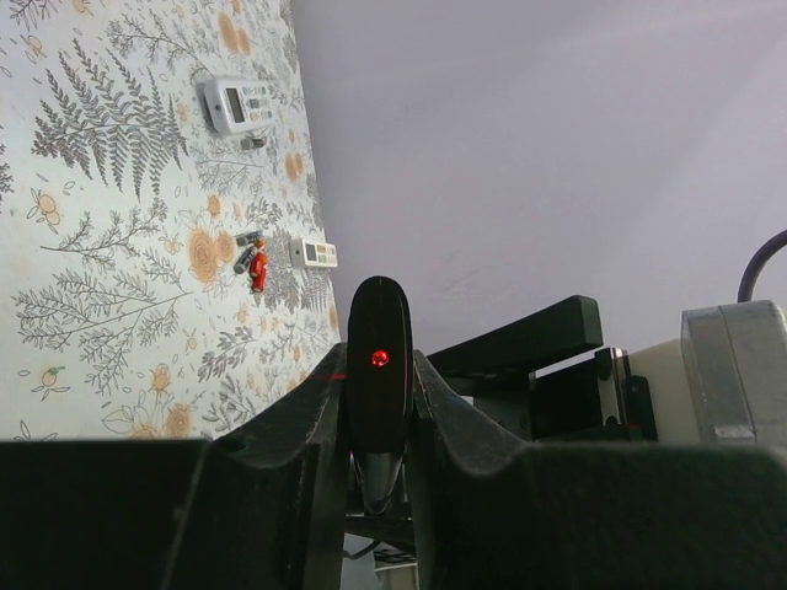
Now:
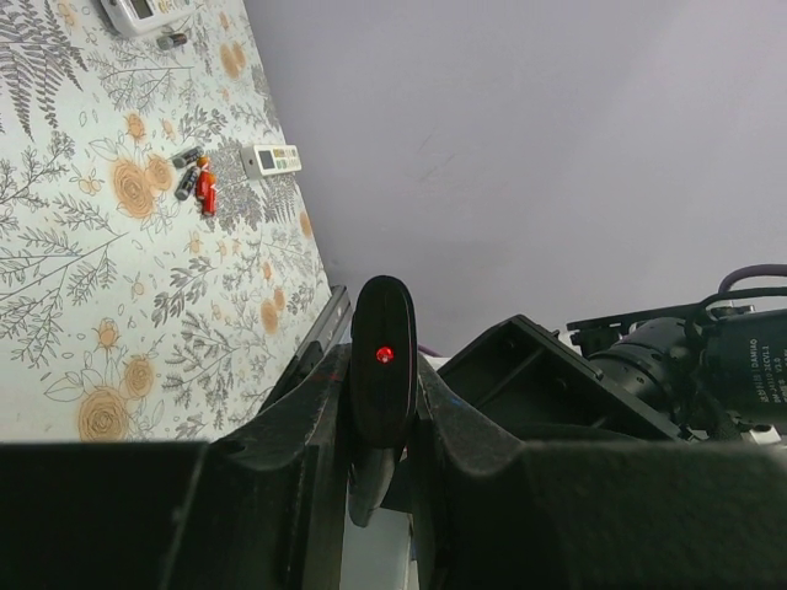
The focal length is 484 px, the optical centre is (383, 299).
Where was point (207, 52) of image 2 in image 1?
[275, 157]
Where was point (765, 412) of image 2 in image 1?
moved
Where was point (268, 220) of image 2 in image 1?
[303, 307]
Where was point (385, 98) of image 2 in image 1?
[420, 214]
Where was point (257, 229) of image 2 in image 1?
[294, 313]
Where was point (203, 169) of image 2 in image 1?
[260, 250]
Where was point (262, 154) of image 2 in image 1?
[308, 246]
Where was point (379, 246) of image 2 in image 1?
hidden
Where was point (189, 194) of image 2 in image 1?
[246, 270]
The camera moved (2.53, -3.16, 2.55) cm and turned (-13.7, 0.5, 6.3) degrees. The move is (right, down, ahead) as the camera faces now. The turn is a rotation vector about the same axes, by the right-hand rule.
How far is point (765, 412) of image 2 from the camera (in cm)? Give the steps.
In image 1: it moved, so can't triangulate
Depth ≈ 22.5 cm
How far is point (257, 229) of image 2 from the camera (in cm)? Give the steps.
In image 1: (294, 313)
Lens distortion: small
With the camera's turn undone = (294, 313) rotated by (13.7, -0.5, -6.3) degrees = (283, 206)
Shift in x = 283 - 257 = 26 px
Pixels from centre = 283 - 383 = -100 px
Depth = (focal length * move right - pixels from centre * move ahead) / shift = (484 * 2.53 - (-100) * 2.55) / 26 = (1224.52 - (-255)) / 26 = 1479.52 / 26 = 56.9 cm
